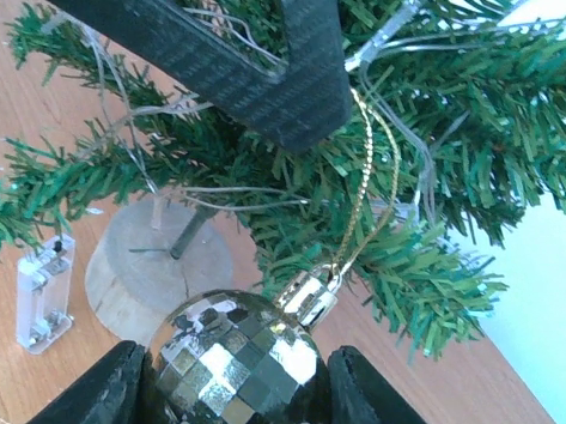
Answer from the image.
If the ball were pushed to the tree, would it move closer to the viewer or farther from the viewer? farther
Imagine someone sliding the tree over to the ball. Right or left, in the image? left
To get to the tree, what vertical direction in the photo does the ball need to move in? up
